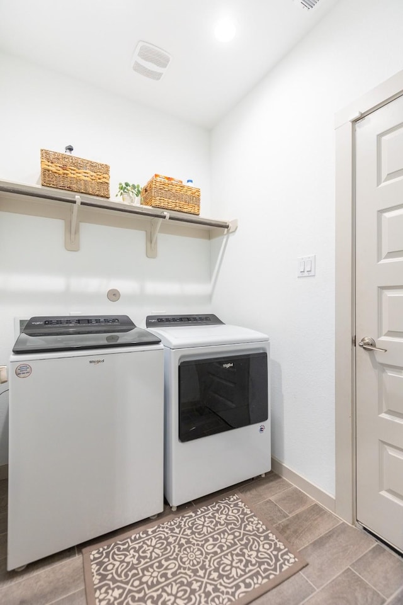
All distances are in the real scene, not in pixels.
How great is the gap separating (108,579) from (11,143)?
2.39 metres

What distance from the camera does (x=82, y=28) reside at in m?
1.62

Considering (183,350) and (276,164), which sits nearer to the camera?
(183,350)

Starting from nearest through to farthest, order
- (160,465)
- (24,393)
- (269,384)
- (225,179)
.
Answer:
(24,393)
(160,465)
(269,384)
(225,179)

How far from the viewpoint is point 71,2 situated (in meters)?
1.48

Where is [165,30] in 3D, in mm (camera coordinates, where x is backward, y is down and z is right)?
(-1629, -1567, -209)

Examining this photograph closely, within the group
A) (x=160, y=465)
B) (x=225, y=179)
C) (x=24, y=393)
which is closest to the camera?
(x=24, y=393)

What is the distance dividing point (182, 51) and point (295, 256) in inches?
57.8

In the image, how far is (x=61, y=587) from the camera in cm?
110

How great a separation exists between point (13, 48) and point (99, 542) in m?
2.81

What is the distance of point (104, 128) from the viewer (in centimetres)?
211

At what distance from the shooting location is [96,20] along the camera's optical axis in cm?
157

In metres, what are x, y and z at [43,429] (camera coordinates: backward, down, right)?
(-1.18, 0.53, -0.66)

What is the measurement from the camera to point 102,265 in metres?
2.08

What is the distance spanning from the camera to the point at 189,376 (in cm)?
152

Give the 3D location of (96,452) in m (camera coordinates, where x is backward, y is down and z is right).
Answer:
(-1.28, 0.68, -0.47)

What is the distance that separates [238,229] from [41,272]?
1.45 meters

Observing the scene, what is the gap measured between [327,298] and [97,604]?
1.62 meters

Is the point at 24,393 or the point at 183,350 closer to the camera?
the point at 24,393

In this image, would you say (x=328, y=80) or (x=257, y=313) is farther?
(x=257, y=313)

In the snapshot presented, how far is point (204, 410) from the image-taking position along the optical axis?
1565 mm

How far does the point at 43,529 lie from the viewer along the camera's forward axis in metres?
1.18

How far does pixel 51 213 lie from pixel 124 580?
200 cm
